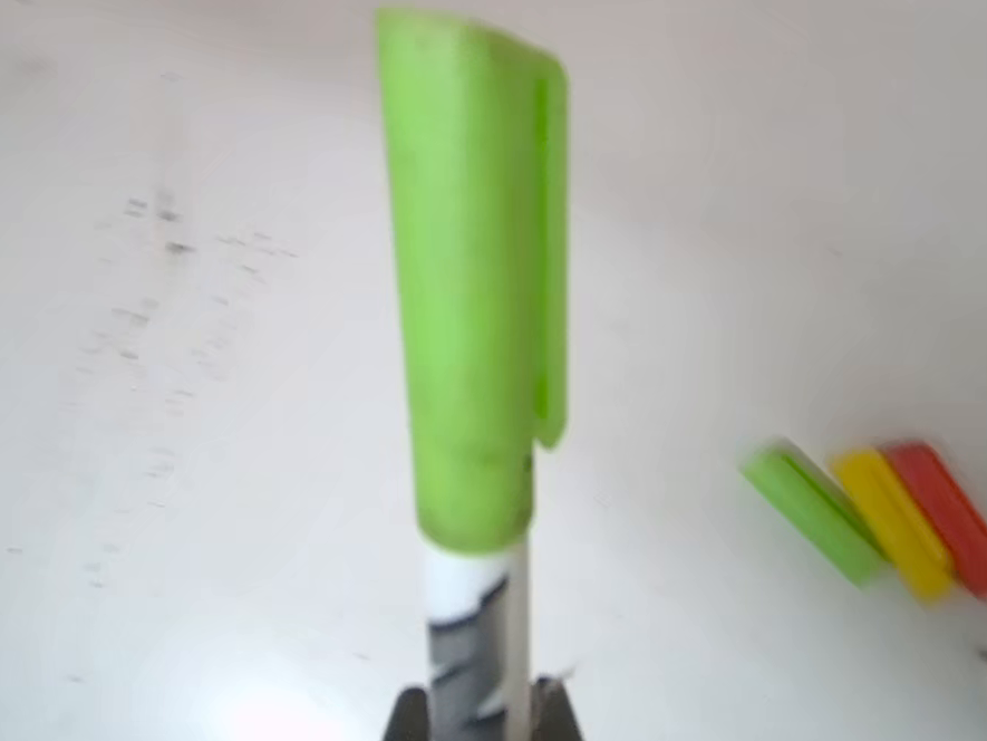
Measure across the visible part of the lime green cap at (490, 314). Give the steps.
Real size ≈ 4.1 cm
Opposite edges: (469, 20), (507, 546)
Apparent size = √((507 - 469)² + (546 - 20)²) = 527 px
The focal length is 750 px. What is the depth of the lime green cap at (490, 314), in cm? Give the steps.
Distance from the camera = focal length · real size / apparent size = 750 · 4.1 / 527 = 5.8 cm
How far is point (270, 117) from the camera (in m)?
0.320
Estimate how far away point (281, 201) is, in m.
0.305
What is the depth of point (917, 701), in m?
0.200
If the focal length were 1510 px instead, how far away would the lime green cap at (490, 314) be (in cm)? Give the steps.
Distance from the camera = focal length · real size / apparent size = 1510 · 4.1 / 527 = 11.7 cm
